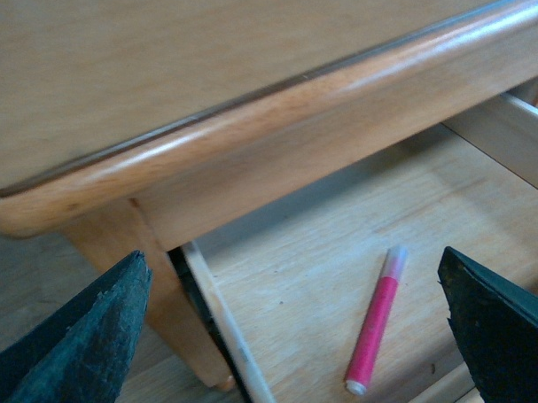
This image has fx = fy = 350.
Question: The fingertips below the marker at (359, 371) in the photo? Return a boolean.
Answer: False.

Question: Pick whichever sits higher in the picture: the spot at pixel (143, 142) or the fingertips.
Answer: The spot at pixel (143, 142).

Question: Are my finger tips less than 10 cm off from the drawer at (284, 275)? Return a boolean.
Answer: False

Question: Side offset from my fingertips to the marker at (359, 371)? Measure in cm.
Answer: 6.9 cm right.

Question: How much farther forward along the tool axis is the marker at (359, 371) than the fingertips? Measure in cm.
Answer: 8.4 cm.

